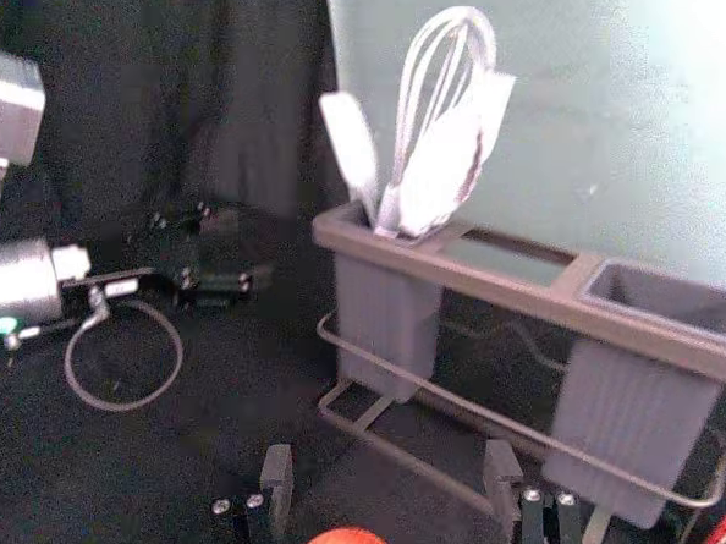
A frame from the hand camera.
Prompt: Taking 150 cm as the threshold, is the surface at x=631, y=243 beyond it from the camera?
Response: no

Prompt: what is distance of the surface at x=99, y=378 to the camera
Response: 40.9 cm

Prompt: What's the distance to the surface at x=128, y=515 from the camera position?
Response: 30.5 cm

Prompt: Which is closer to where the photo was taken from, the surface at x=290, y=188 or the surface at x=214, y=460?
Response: the surface at x=214, y=460

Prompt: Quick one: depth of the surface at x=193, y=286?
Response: 35.5 cm

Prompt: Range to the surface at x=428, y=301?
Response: 30.7 cm

